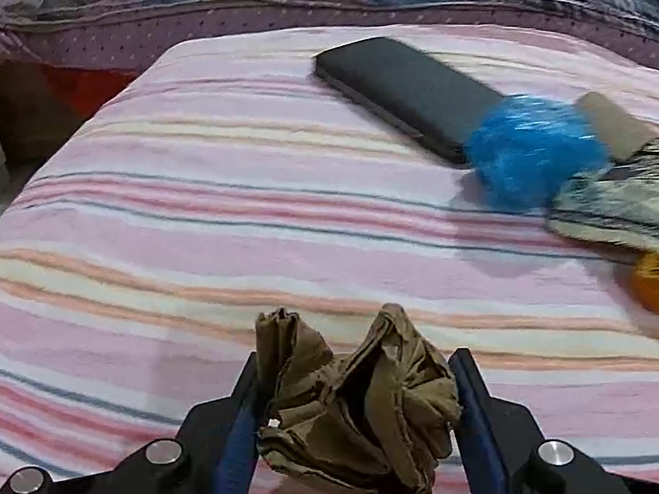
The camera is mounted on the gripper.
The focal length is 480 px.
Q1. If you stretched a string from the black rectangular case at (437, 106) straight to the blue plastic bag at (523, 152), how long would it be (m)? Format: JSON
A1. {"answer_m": 0.097}

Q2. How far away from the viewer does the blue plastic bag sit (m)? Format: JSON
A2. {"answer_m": 0.204}

